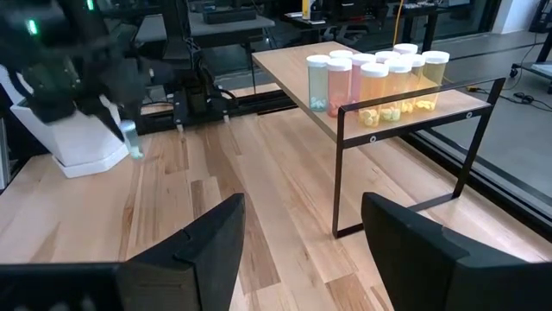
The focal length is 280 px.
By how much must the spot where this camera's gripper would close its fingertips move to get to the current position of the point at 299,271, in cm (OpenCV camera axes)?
(1.0, 11.5, 21.1)

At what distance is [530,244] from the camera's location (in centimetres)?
33.2

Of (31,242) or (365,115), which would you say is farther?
(31,242)

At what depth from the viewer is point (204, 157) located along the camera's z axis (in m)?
0.53

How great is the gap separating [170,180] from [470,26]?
5350mm

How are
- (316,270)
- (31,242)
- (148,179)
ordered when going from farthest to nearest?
(148,179) > (31,242) > (316,270)

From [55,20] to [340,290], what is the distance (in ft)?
1.33

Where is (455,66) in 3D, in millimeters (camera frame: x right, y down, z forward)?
(2066, -1055, 3289)

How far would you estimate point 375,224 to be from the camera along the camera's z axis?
3.64 inches

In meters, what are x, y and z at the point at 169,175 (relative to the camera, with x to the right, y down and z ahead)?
(-0.198, 0.036, 0.493)

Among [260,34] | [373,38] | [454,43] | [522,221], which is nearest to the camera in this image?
[522,221]

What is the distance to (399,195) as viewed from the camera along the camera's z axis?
1.362 feet

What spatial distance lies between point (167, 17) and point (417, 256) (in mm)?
605

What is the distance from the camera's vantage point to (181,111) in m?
0.65

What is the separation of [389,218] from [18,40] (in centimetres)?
36.8

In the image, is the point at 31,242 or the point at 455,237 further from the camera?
the point at 31,242

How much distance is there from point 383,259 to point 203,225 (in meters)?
0.06

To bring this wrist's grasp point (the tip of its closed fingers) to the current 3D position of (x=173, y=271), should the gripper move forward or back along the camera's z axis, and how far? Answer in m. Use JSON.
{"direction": "back", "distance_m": 0.060}

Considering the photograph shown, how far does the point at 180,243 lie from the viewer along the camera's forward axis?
0.07 m

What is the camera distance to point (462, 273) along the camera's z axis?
0.06 m

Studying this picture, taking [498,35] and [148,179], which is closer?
[148,179]

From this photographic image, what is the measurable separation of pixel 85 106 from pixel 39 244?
20.3 centimetres

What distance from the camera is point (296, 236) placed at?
14.33 inches

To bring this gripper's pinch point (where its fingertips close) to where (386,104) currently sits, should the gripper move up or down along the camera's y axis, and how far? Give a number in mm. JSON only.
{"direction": "up", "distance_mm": 70}

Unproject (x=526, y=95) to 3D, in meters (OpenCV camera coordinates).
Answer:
(2.276, -0.555, 2.575)

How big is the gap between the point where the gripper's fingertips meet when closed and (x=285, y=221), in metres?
0.29

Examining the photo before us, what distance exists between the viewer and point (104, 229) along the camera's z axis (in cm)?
39.5
